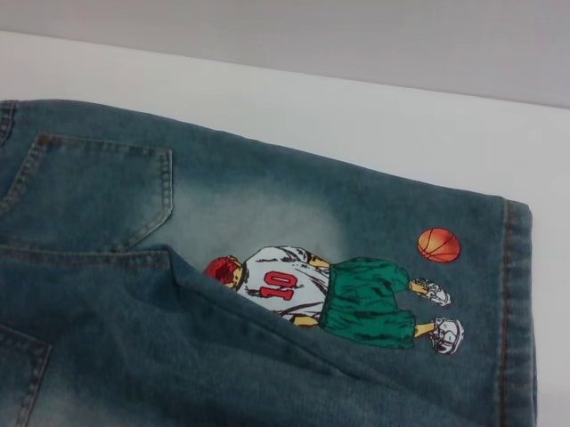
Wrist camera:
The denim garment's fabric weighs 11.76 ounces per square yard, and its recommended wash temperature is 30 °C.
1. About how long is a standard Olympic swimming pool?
50 metres
2. How far from the camera would you say the point at <255, 178> is? Reply in plain English.
It's about 394 mm away.
3. I want to know how far the orange basketball seen at <438, 245> is from the camera. Reply in plain English.
Around 353 mm.
4. Is the point at <403, 62> further away from the camera than the point at <87, 309>? Write 1 for yes and 0 for no.
1
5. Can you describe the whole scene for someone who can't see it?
A faded blue denim garment lies on a white surface, with a plain grey area behind it. It has stitched pockets and a colourful cartoon of a sports player printed on one leg.
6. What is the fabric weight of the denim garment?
11.76 ounces per square yard
7. What's the depth of the point at <289, 374> in this frame? Reply in plain English.
I'd say 279 mm.
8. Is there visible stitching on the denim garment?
Yes, there are visible lines of stitching around the pockets and along the hem.
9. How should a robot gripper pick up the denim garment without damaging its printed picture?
Grip a plain part of the denim, such as the hemmed edge, and avoid scraping the print.
